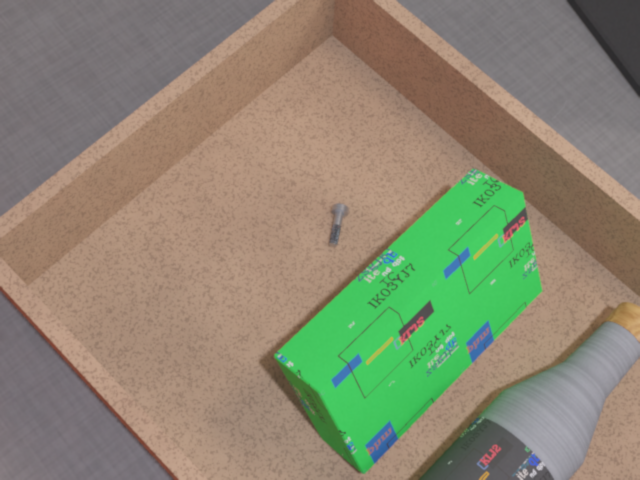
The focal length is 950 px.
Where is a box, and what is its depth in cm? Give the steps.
Pixel: (414, 319)
Opposite edges: (312, 421), (525, 208)
Size in the image = √((525 - 312)² + (421 - 208)²) = 301 px
True size ≈ 17.2 cm
Distance from the camera = focal length · true size / size in the image = 950 · 17.2 / 301 = 54.3 cm
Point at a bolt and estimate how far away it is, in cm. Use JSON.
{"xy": [337, 222], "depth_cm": 62.0}
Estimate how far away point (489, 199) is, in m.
0.54
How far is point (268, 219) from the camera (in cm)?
62.9
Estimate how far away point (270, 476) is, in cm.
56.4
